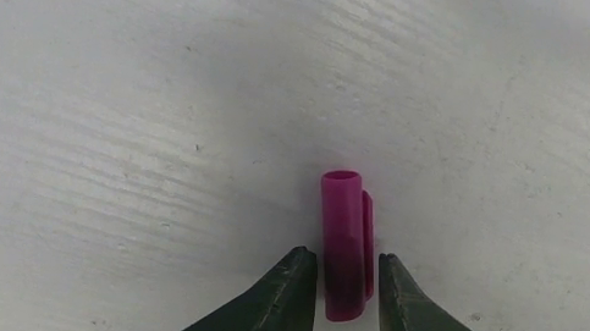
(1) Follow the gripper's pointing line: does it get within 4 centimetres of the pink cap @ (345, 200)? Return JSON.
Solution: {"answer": true}
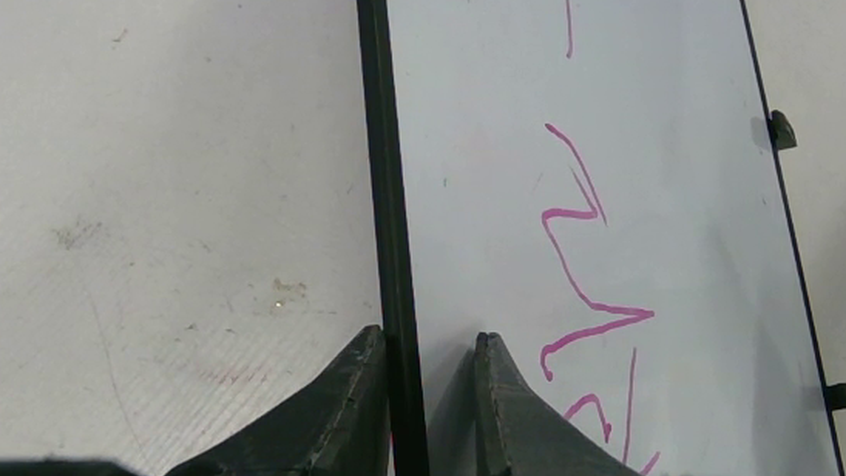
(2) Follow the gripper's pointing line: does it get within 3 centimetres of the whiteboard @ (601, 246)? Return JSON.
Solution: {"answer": false}
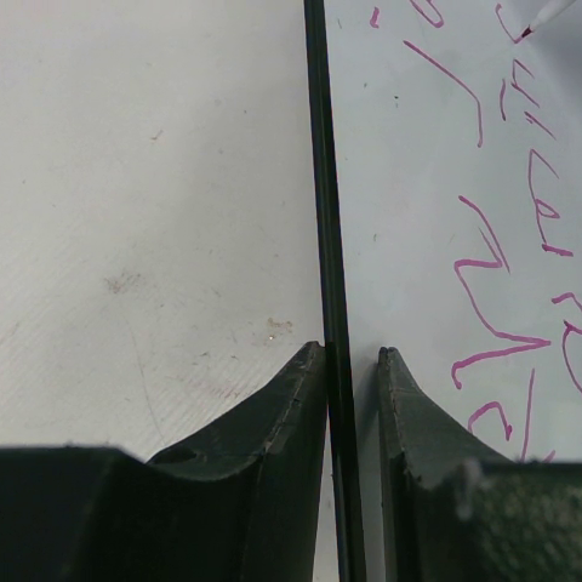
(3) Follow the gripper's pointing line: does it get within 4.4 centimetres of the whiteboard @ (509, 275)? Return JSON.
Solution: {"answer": false}
